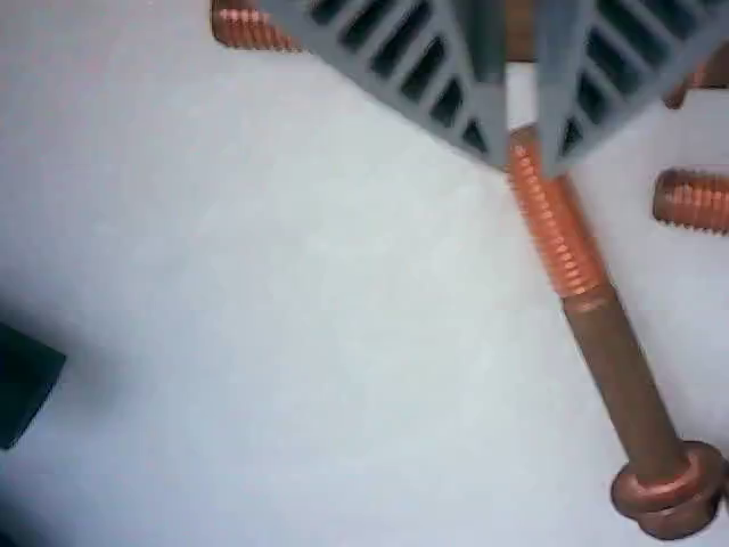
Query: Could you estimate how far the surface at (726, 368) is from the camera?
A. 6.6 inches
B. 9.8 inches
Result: A
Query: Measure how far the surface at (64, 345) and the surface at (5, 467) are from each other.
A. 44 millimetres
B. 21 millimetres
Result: A
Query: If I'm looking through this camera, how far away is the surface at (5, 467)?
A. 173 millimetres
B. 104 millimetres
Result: A
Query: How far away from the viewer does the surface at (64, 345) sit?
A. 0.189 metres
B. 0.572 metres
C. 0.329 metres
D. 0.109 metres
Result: A
